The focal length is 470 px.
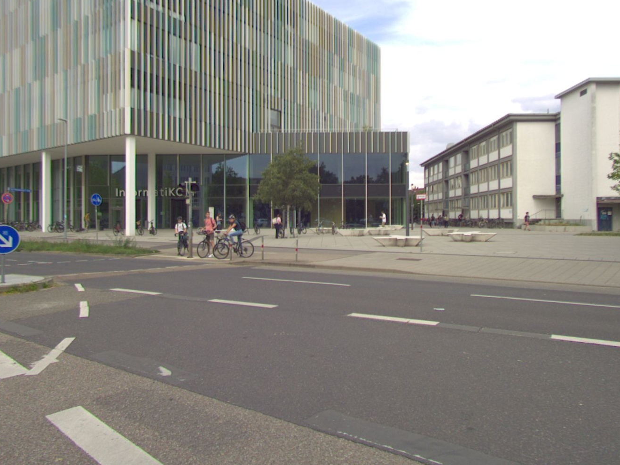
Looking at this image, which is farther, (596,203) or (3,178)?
(3,178)

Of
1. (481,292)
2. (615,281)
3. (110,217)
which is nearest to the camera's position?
(481,292)

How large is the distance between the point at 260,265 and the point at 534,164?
3970 cm

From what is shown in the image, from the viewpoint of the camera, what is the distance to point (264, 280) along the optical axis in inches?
462

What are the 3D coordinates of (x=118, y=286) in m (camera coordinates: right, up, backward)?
(-4.40, -1.20, -10.83)

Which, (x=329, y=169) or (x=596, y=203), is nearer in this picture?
(x=596, y=203)

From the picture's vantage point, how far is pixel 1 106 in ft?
168

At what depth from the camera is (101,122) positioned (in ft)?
131

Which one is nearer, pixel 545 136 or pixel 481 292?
pixel 481 292

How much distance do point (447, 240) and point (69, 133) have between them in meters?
35.3

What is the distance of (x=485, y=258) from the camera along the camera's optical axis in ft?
53.6

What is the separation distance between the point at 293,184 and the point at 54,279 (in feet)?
59.9

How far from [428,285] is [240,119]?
133ft

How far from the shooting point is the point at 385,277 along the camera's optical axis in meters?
12.6

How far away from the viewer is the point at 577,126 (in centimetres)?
4222

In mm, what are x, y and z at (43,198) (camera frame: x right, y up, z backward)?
(-26641, 3310, -46810)

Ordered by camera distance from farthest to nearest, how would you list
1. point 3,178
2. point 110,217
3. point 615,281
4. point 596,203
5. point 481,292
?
1. point 3,178
2. point 110,217
3. point 596,203
4. point 615,281
5. point 481,292

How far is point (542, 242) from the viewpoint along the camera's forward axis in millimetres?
22047

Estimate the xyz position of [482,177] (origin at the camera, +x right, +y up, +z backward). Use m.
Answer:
(20.98, 6.49, -56.76)

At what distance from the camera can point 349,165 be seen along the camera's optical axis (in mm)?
49319

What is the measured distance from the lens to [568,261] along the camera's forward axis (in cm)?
1479

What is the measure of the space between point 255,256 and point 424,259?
670cm

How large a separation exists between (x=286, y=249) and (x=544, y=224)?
3047 centimetres
